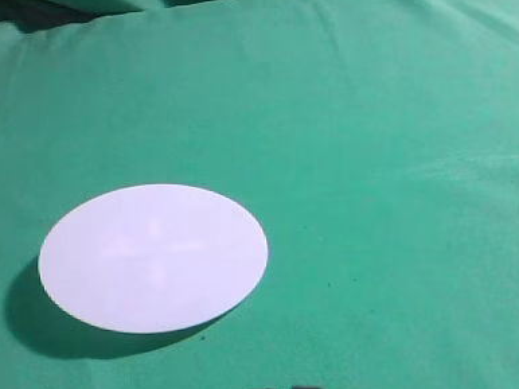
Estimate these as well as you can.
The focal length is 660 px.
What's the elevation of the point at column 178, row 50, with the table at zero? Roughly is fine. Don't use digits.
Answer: zero centimetres
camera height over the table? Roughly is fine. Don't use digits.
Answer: twenty-two centimetres
